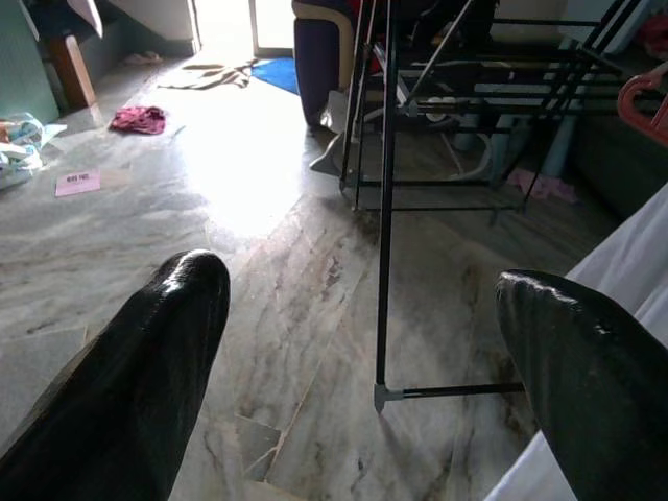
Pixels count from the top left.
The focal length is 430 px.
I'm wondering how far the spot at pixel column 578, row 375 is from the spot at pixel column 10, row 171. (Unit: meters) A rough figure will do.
Close to 1.78 meters.
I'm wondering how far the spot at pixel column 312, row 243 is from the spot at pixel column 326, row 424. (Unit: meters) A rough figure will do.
Close to 0.57 meters.
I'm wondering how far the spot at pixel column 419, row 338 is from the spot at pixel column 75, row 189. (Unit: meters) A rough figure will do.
Close to 1.24 meters.
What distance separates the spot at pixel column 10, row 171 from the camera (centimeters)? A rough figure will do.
That's 141 centimeters.
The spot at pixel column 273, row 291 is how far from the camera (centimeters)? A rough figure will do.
Looks like 114 centimeters.
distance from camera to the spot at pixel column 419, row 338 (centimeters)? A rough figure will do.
The camera is 104 centimeters from the spot at pixel column 419, row 338.
